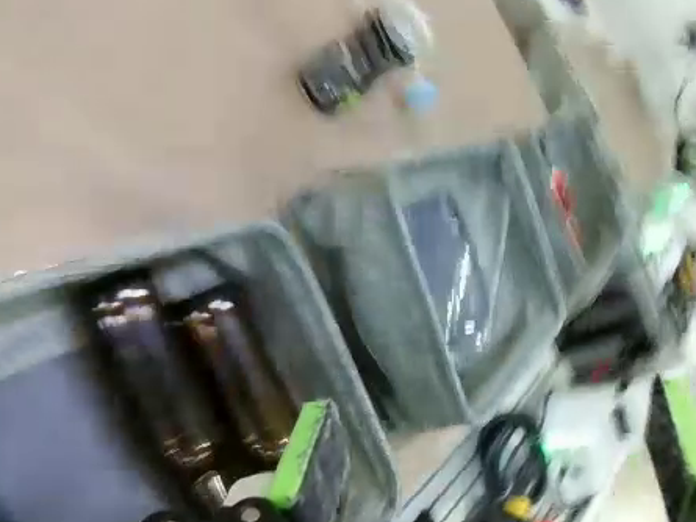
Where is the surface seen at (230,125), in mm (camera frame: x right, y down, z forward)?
(-99, -113, 461)

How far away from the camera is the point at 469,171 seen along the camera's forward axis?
628 millimetres

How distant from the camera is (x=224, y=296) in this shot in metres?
0.342

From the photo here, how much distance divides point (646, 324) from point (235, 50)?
69.87 inches

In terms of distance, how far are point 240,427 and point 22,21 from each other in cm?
32.5

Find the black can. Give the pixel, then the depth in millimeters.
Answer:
[352,61], 495 millimeters

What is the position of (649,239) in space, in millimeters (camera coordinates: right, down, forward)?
(1045, -72, 1776)

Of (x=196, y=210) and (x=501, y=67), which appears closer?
(x=196, y=210)

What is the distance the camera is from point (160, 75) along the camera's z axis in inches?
16.63

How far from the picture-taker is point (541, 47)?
1.602 metres

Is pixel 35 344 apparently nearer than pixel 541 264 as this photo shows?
Yes

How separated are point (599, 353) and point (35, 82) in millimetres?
2054

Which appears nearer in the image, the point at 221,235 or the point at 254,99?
the point at 221,235

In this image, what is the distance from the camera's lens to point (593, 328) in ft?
6.770

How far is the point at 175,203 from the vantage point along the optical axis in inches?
15.90

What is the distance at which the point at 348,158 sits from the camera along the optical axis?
55.6 cm

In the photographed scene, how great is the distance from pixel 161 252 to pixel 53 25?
221mm

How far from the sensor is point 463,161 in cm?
60.0

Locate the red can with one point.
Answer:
[562,202]
